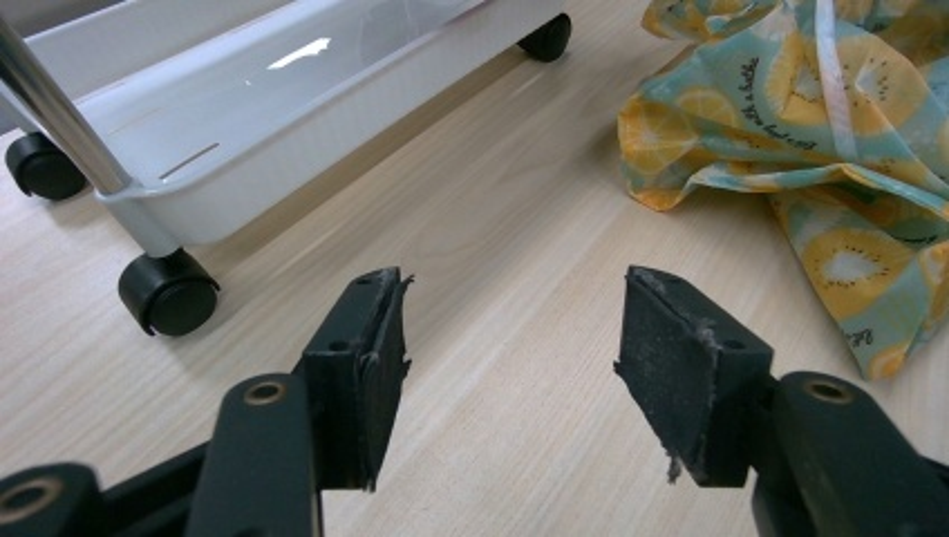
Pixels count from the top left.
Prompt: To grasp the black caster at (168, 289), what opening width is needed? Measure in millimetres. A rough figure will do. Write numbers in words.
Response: forty millimetres

